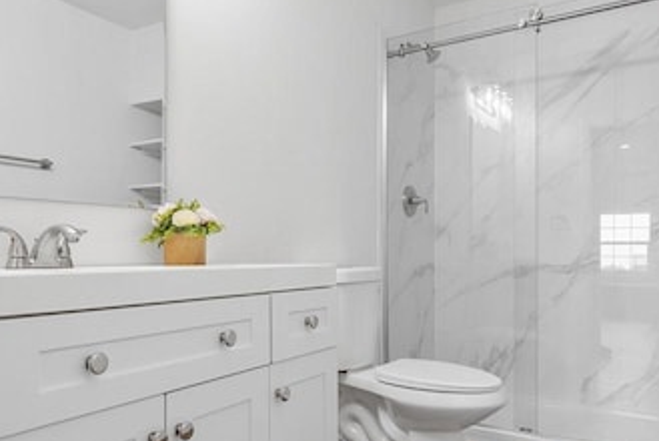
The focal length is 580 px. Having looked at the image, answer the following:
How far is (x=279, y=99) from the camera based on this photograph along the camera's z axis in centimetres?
228

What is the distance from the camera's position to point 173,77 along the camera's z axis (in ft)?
5.89

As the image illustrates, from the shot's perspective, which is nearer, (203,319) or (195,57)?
(203,319)

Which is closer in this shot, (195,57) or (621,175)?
(195,57)

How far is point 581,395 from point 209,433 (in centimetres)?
225

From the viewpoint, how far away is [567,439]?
2.58 m

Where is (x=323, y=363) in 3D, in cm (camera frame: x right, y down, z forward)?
(-2, 38, 150)

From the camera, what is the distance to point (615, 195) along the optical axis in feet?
9.07

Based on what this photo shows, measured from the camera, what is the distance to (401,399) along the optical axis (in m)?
2.05

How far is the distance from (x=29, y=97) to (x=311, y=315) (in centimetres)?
89

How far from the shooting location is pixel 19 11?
140 cm

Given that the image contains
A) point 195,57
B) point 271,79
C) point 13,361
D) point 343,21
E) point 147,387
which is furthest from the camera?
point 343,21

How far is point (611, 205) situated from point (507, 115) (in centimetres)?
67

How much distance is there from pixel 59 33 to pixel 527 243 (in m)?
2.26

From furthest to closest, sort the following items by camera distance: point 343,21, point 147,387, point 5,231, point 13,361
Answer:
point 343,21
point 5,231
point 147,387
point 13,361

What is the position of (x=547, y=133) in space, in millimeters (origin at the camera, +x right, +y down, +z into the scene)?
(1080, -423, 2952)

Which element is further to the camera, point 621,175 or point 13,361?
point 621,175

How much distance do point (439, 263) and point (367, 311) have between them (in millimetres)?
847

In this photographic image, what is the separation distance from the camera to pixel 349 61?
278cm

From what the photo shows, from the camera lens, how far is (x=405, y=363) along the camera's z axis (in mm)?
2349

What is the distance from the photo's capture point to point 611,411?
8.94ft

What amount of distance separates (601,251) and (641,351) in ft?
1.63

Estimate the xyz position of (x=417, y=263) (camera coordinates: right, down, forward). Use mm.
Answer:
(463, 238, 3074)
